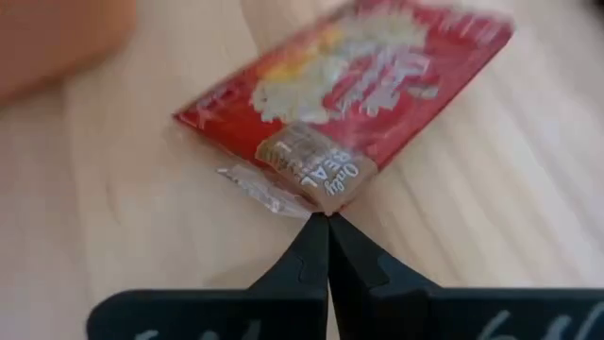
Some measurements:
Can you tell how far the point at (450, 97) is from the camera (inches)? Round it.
6 inches

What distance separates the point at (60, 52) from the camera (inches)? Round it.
6 inches

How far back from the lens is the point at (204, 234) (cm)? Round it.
14 centimetres

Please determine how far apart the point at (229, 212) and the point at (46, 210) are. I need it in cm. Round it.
8 centimetres

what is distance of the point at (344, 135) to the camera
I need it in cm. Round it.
14 centimetres

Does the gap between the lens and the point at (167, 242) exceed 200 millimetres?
Nope

